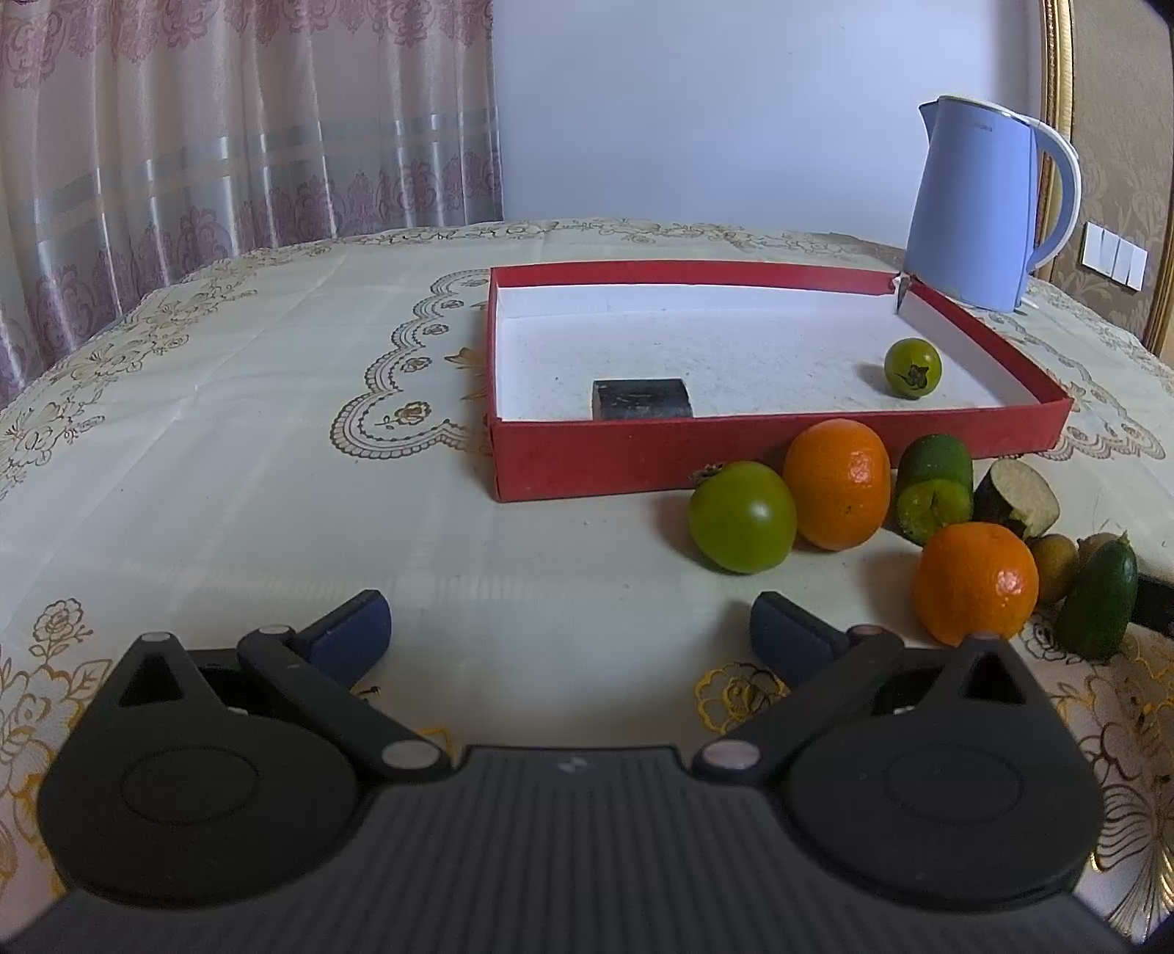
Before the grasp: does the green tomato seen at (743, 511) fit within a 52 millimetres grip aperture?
Yes.
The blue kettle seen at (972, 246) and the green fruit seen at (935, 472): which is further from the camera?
blue kettle
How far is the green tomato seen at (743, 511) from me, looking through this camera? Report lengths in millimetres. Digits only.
155
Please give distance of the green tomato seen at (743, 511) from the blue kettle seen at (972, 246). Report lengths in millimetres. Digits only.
513
